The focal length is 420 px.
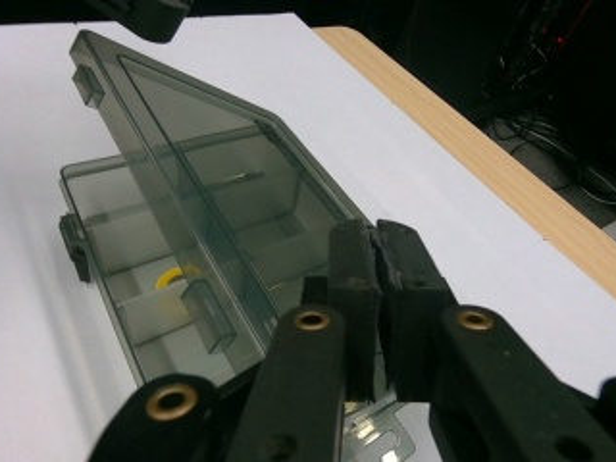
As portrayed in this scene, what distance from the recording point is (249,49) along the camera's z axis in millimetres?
443

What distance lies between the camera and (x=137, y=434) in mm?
52

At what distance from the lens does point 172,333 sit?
0.227 m

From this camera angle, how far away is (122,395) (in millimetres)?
203

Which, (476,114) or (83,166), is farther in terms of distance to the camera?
(476,114)

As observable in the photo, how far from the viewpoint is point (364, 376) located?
0.077 metres

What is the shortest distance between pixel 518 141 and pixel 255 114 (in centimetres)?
161.3

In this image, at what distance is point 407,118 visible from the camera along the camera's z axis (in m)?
0.410

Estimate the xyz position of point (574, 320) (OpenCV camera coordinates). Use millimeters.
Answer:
(184, 62, 277)

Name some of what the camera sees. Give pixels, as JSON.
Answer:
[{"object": "lid", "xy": [187, 164]}]

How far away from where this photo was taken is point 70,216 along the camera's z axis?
222 mm

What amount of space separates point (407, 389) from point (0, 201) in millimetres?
282

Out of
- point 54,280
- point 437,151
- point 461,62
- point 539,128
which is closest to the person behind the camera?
point 54,280

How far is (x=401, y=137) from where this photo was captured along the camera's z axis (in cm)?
38.7

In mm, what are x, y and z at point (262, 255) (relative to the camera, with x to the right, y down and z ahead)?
(-23, 13, 221)

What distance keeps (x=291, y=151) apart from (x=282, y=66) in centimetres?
19.5

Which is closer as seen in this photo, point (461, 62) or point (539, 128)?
point (461, 62)

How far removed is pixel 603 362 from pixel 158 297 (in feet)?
0.891
